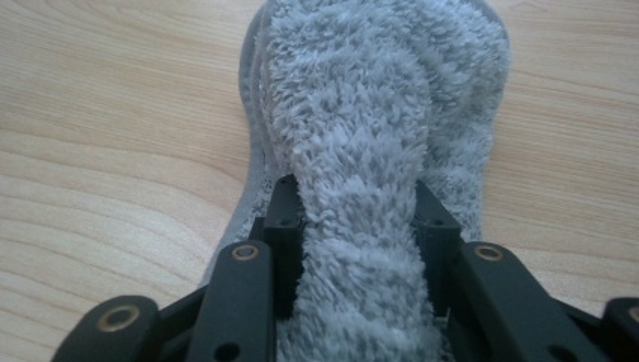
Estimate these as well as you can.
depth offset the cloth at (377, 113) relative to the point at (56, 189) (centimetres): -5.7
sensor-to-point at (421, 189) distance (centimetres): 8.6
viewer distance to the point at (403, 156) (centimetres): 7.4
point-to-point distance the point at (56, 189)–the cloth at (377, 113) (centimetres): 13.4
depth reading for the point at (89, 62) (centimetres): 17.5
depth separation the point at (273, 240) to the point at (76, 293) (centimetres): 3.8
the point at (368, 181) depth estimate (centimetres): 7.2
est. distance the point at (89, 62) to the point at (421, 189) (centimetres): 18.6
